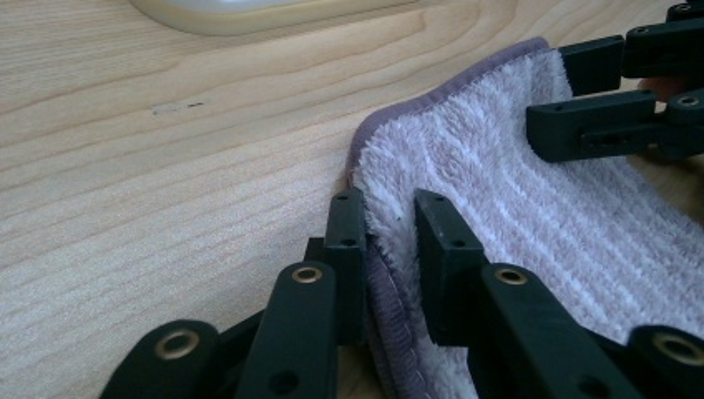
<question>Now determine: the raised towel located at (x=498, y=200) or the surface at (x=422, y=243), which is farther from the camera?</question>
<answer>raised towel located at (x=498, y=200)</answer>
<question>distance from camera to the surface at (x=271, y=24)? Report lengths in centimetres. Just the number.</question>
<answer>15.6</answer>
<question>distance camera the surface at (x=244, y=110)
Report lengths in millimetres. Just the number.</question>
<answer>131</answer>
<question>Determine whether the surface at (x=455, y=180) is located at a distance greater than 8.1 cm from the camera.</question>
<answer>Yes.</answer>
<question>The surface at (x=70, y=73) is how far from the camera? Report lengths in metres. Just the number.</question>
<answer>0.119</answer>
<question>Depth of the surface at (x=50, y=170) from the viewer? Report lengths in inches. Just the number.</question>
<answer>4.0</answer>
